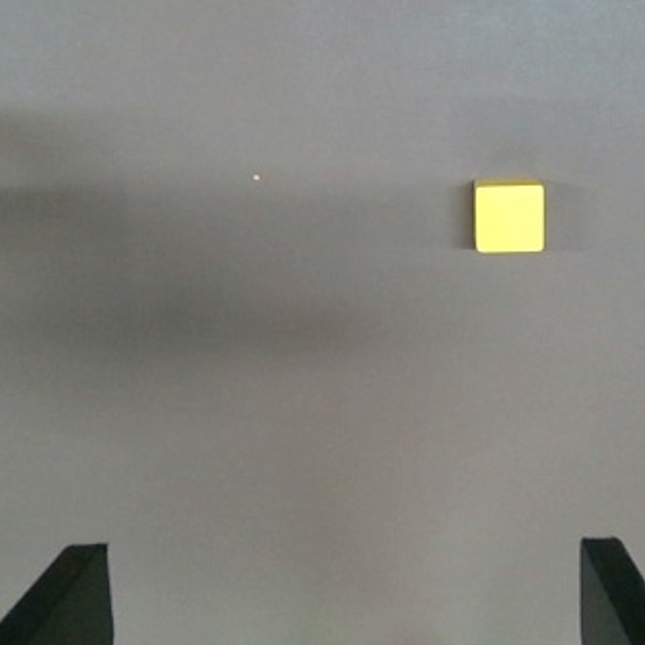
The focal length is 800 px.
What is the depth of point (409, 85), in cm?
61.4
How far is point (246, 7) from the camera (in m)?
0.61
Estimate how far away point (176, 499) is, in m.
0.71
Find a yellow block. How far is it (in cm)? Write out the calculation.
Pixel: (510, 205)
Edges: (508, 180), (508, 252)
Span in the image = 252 - 180 = 72 px
Real span ~ 5.3 cm
Distance = focal length * real span / span in the image = 800 * 5.3 / 72 = 58.9 cm
